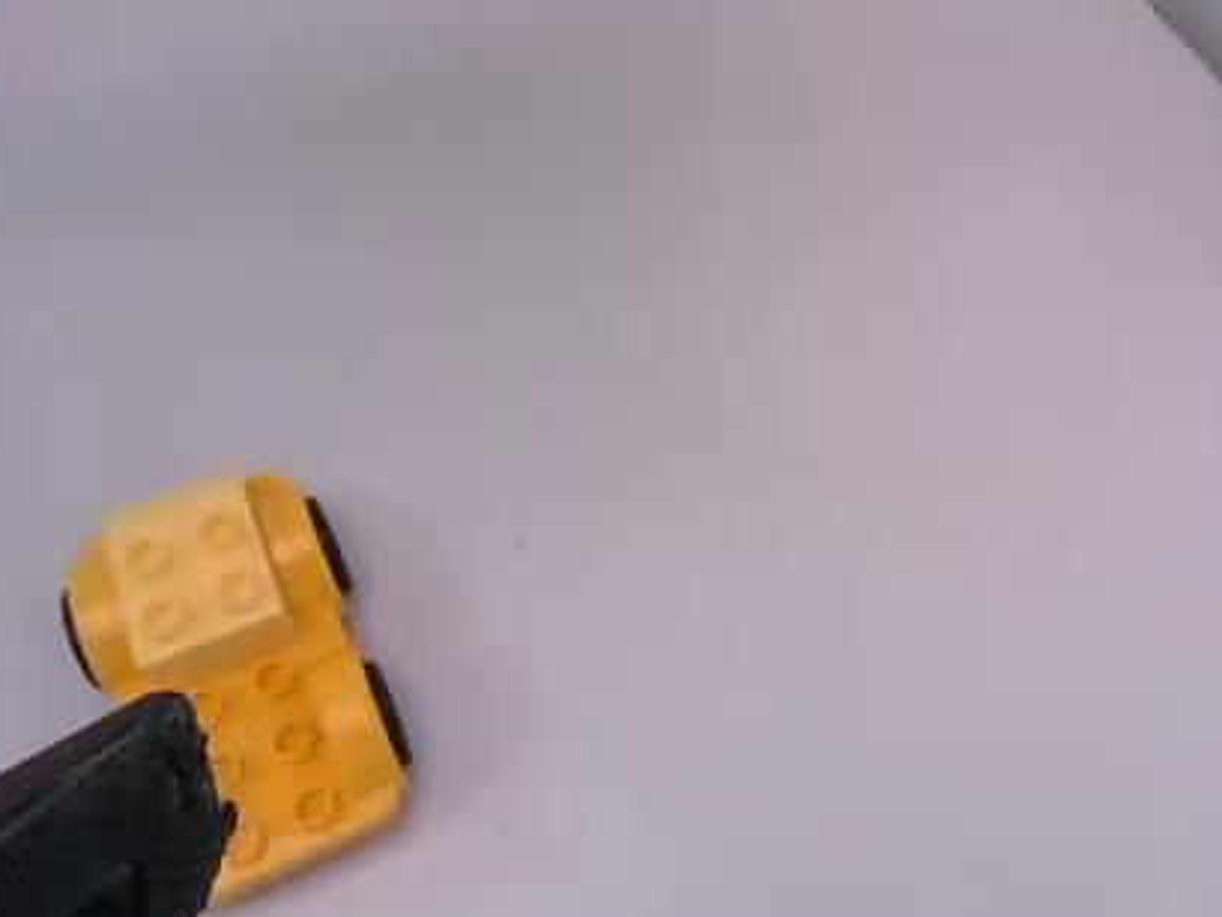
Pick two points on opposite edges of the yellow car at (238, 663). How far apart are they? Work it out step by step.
Actual size: about 9.1 cm
Opposite edges: (157, 497), (331, 854)
Apparent size = sqrt((331 - 157)^2 + (854 - 497)^2) = 397 px
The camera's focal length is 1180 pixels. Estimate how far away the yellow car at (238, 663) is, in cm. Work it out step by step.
Depth = focal length * actual size / apparent size = 1180 * 9.1 / 397 = 27.0 cm
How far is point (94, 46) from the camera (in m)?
0.403
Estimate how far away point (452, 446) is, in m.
0.333
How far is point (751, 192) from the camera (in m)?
0.402
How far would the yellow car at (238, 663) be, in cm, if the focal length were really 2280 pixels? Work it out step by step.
Depth = focal length * actual size / apparent size = 2280 * 9.1 / 397 = 52.3 cm
